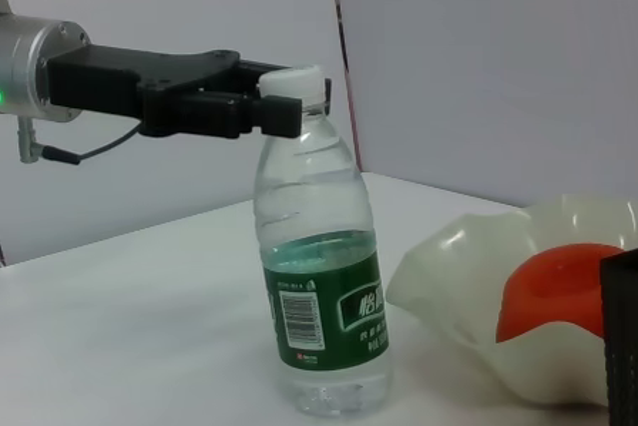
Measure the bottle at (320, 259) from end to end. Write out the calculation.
Physical size: about 17.7 cm
Edge pixels: (289, 70), (346, 415)
Size in the image = sqrt((346 - 289)^2 + (415 - 70)^2) = 350 px
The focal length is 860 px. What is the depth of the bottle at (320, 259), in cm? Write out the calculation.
Distance from the camera = focal length * physical size / size in the image = 860 * 17.7 / 350 = 43.5 cm
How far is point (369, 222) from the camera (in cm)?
43.5
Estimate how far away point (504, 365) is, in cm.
39.7
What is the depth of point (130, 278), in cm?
74.1
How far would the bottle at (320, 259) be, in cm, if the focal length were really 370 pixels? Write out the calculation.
Distance from the camera = focal length * physical size / size in the image = 370 * 17.7 / 350 = 18.7 cm
